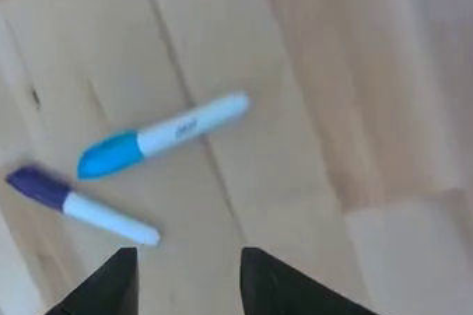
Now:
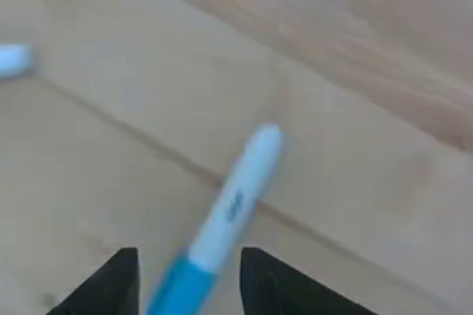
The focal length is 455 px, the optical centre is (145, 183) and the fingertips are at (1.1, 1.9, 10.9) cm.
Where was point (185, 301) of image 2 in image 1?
[118, 158]
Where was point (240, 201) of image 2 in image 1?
[192, 127]
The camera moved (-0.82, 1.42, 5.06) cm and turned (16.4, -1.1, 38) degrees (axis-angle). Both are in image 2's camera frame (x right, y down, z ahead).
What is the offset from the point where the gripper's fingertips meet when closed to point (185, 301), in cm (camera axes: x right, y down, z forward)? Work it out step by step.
Same point in image 1: (118, 158)
Lens distortion: small
Without the rotation = (118, 158) rotated by (-16.4, 1.1, -38) degrees = (158, 301)
Disparity in x = 158 - 185 = -27 px
Pixels from centre = 158 - 145 = 13 px
Depth = (focal length * move right - pixels from centre * move ahead) / disparity = (455 * (-0.82) - 13 * 5.06) / (-27) = (-373.1 - 65.78) / (-27) = -438.88 / (-27) = 16.3 cm
Right of the camera = (x - centre x) * depth / focal length = (185 - 145) * 16.3 / 455 = 1.4 cm
Down from the camera = (y - centre y) * depth / focal length = (301 - 183) * 16.3 / 455 = 4.2 cm
Offset = (right, down, depth) - fingertips = (1.4, 4.2, 16.3) - (1.1, 1.9, 10.9) = (0.3, 2.3, 5.4) cm
Is that point where the fingertips would close? no
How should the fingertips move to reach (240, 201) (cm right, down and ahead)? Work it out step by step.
Same point in image 1: (192, 127)
Lens distortion: small
Without the rotation = (192, 127) rotated by (-16.4, 1.1, -38) degrees = (198, 229)
Disparity in x = 198 - 240 = -42 px
Pixels from centre = 198 - 145 = 53 px
Depth = (focal length * move right - pixels from centre * move ahead) / disparity = (455 * (-0.82) - 53 * 5.06) / (-42) = (-373.1 - 268.18) / (-42) = -641.28 / (-42) = 15.3 cm
Right of the camera = (x - centre x) * depth / focal length = (240 - 145) * 15.3 / 455 = 3.2 cm
Down from the camera = (y - centre y) * depth / focal length = (201 - 183) * 15.3 / 455 = 0.6 cm
Offset = (right, down, depth) - fingertips = (3.2, 0.6, 15.3) - (1.1, 1.9, 10.9) = (2.1, -1.3, 4.4) cm
Is that point where the fingertips would close? no
